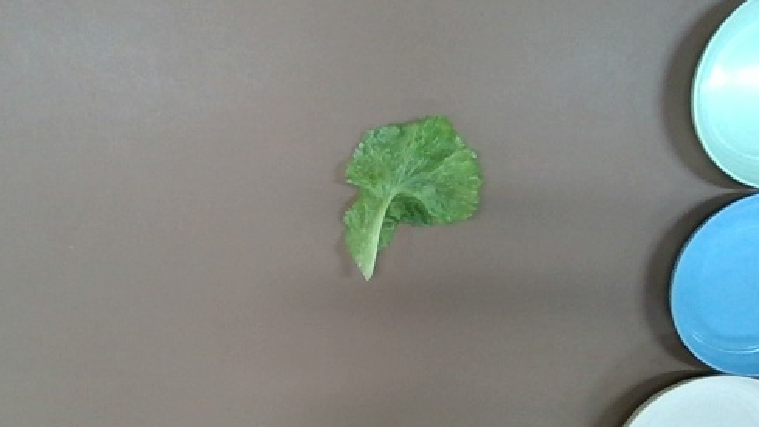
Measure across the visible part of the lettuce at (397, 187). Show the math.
Actual span ≈ 14.3 cm
Edge pixels: (344, 220), (467, 145)
Span in the image = sqrt((467 - 344)^2 + (220 - 145)^2) = 144 px
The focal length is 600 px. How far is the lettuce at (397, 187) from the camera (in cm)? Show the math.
Depth = focal length * actual span / span in the image = 600 * 14.3 / 144 = 59.6 cm
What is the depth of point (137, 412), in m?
0.66
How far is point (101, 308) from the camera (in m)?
0.64
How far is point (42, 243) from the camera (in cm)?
62.1
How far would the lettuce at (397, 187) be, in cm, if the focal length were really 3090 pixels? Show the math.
Depth = focal length * actual span / span in the image = 3090 * 14.3 / 144 = 306.9 cm
